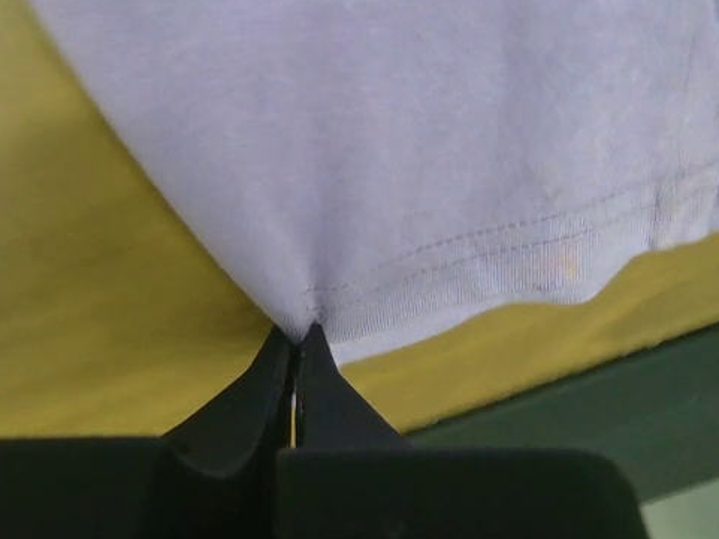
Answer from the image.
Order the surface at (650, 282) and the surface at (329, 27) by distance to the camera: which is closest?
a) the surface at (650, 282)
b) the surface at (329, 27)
b)
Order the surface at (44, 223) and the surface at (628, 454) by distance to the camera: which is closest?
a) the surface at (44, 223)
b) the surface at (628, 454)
a)
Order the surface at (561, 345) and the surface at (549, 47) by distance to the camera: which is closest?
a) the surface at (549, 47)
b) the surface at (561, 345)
a)
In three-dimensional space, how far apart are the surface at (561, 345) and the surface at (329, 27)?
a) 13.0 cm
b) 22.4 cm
a)
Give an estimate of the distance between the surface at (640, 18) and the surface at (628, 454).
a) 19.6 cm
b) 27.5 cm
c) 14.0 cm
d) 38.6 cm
a)
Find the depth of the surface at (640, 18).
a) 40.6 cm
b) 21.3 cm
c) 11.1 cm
c)
